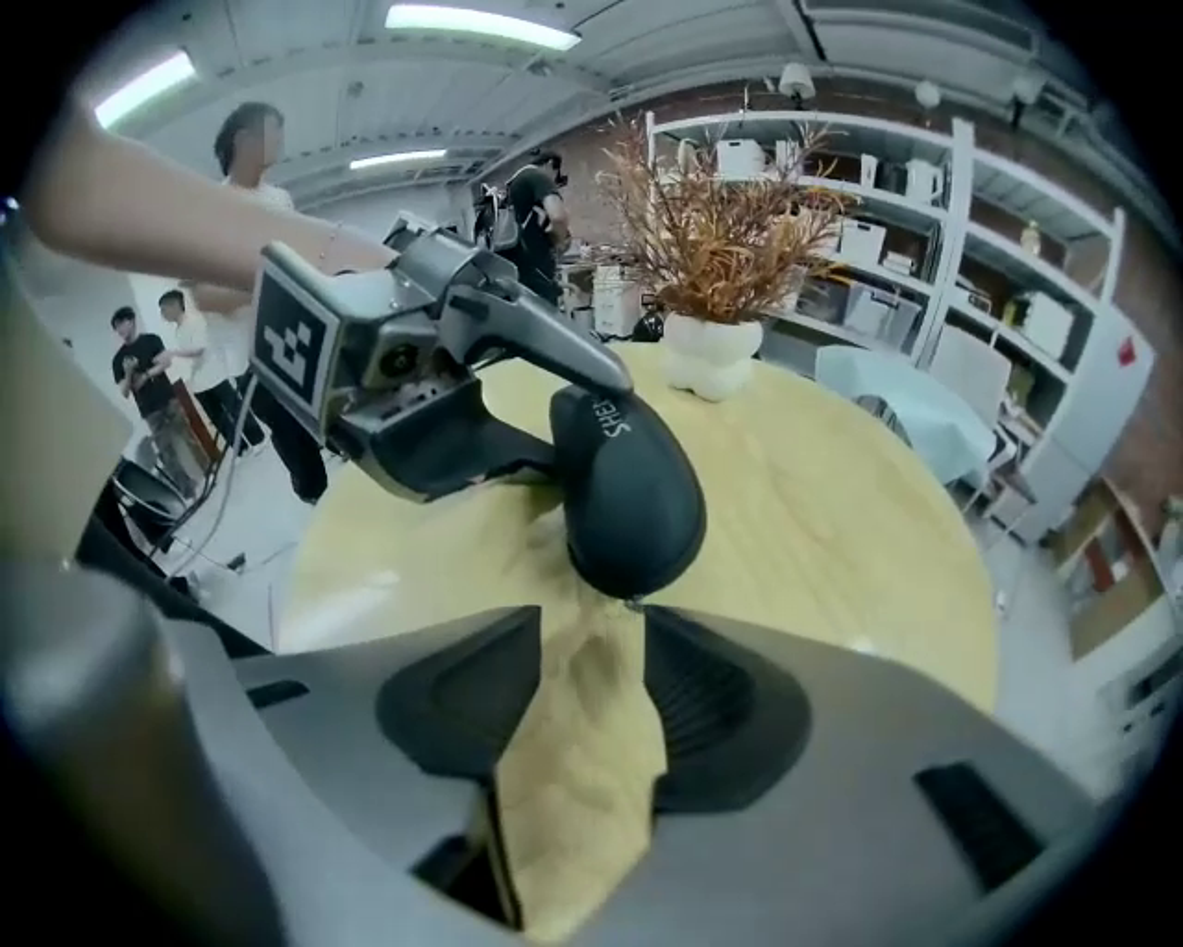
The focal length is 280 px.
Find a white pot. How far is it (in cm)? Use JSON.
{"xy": [712, 352], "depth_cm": 24.1}
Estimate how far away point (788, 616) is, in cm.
11.2
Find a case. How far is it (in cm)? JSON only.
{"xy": [629, 491], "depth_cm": 10.9}
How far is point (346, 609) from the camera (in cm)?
11.9
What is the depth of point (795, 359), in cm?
177.6
